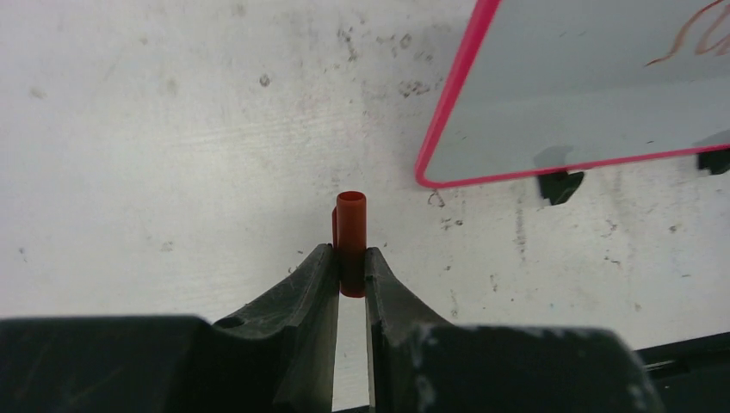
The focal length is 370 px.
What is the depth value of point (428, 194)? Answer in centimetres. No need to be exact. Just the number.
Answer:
27
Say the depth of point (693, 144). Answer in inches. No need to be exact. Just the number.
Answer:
10
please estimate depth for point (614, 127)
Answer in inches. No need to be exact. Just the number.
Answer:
8
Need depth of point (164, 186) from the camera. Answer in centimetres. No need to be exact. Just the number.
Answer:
24
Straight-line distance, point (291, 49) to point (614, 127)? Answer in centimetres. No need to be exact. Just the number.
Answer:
20
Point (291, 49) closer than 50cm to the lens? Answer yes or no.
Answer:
yes
